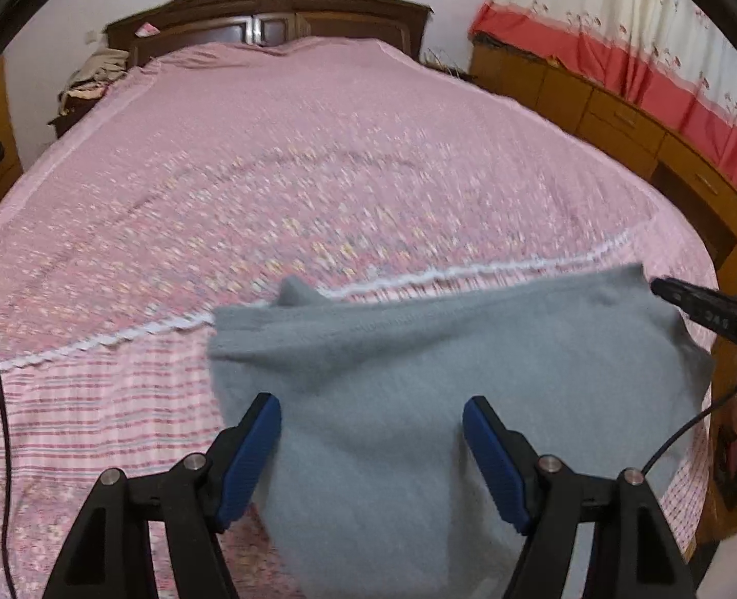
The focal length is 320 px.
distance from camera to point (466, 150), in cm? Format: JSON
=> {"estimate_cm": 35.5}
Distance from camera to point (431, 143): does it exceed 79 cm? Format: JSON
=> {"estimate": false}
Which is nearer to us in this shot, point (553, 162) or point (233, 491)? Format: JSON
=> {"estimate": "point (233, 491)"}
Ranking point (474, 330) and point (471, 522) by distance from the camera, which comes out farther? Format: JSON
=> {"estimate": "point (474, 330)"}
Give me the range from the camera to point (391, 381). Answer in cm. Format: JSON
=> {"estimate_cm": 13.1}
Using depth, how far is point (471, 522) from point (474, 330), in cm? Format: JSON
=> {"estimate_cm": 9.2}
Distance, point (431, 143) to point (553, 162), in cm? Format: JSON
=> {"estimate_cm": 23.8}
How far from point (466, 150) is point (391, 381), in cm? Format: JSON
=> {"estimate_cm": 33.8}
